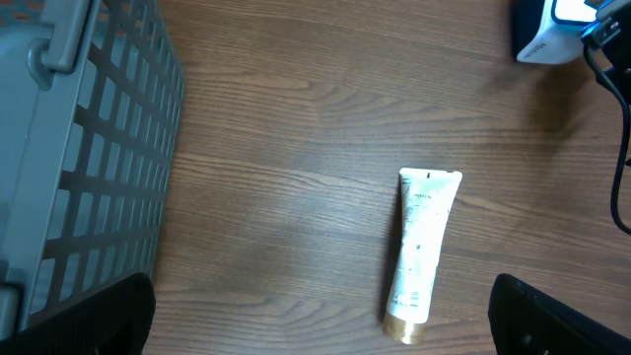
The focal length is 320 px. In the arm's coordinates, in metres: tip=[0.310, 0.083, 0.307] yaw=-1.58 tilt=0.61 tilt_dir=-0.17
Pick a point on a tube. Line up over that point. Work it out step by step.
Tube: pixel (428, 185)
Where the gripper would land: (287, 239)
Gap right in the picture ≈ 0.172 m
Gap up in the picture ≈ 0.068 m
Picture right, in the arm's axes = (cos(yaw), sin(yaw)) = (cos(-1.58), sin(-1.58)) = (-0.009, -1.000)
Picture up, in the arm's axes = (-sin(yaw), cos(yaw)) = (1.000, -0.009)
Move = gap right · picture right + gap up · picture up = 0.172 · (-0.009, -1.000) + 0.068 · (1.000, -0.009) = (0.066, -0.173) m
Target = tip + move = (0.310, 0.083) + (0.066, -0.173) = (0.376, -0.090) m
Distance to move = √(0.066² + (-0.173)²) = 0.185 m
Lined up before the move (within 0.02 m)? 0.185 ≥ 0.02, so no
